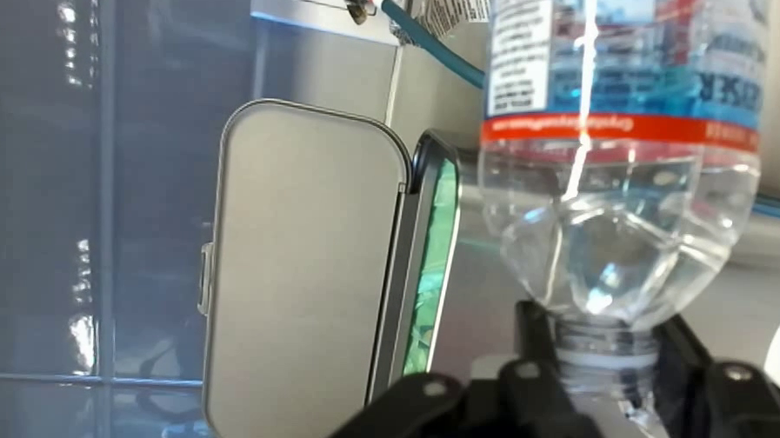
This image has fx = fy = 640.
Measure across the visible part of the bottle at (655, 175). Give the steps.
True size: about 6.4 cm
Edge pixels: (479, 164), (756, 182)
Size in pixels = sqrt((756 - 479)^2 + (182 - 164)^2) = 278 px
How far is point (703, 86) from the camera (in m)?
0.133
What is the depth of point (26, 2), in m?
0.430
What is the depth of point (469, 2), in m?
0.443
